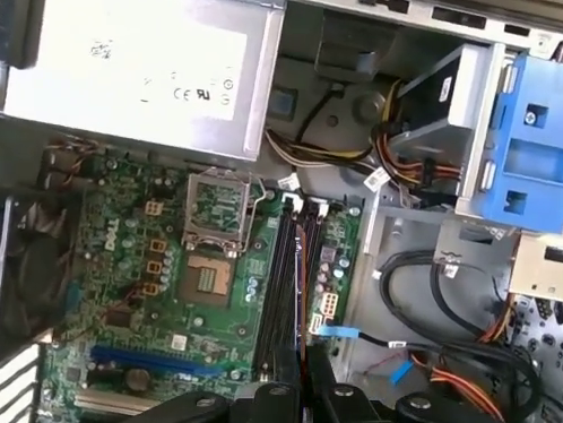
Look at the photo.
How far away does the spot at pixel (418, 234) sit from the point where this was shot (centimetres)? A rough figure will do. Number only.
39

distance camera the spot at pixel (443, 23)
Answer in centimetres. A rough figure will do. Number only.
22

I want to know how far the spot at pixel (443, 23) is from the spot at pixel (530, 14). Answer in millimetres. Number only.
40

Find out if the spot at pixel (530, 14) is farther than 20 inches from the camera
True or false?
False

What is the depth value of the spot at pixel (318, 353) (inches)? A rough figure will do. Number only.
6

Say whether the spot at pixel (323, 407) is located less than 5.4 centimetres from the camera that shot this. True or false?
False

